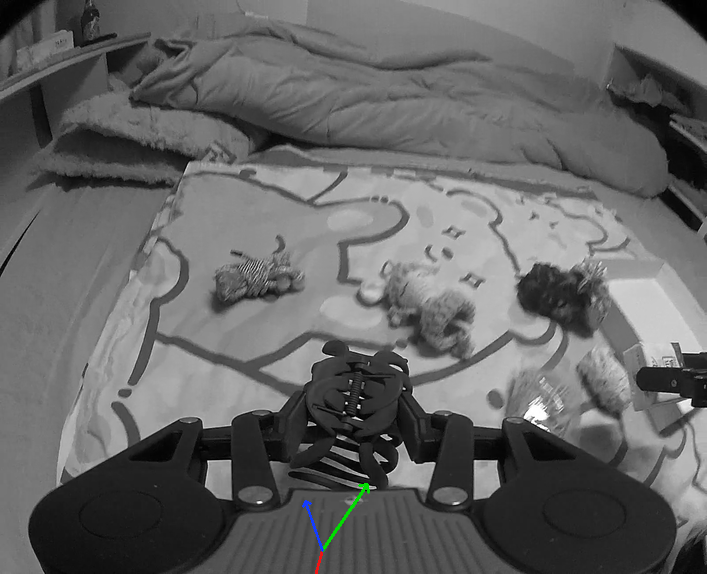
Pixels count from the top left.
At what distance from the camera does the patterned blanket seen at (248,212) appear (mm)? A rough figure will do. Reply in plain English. The patterned blanket seen at (248,212) appears at a camera distance of 440 millimeters.
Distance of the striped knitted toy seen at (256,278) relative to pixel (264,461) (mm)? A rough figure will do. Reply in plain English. Pixel (264,461) and the striped knitted toy seen at (256,278) are 287 millimeters apart.
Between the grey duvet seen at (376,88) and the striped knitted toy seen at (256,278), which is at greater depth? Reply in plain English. Of the two, the grey duvet seen at (376,88) and the striped knitted toy seen at (256,278), the farther is the grey duvet.
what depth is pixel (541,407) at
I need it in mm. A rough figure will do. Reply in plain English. Pixel (541,407) has a depth from the camera of 253 millimeters.
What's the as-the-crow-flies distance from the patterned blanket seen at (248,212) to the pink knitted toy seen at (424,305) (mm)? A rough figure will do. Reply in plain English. As the crow flies, the patterned blanket seen at (248,212) to the pink knitted toy seen at (424,305) is 290 millimeters.
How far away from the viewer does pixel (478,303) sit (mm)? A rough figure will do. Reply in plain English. Looking through the camera, pixel (478,303) is about 375 millimeters away.
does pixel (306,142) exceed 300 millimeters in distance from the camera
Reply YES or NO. YES
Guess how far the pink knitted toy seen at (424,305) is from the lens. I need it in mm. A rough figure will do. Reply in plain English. The distance from the camera to the pink knitted toy seen at (424,305) comes out to 314 millimeters.
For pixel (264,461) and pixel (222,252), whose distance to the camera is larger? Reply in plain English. Looking at pixel (264,461) and pixel (222,252), the one further back is pixel (222,252).
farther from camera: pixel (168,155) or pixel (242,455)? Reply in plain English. Ranking pixel (168,155) and pixel (242,455) by depth, the farther comes out as pixel (168,155).
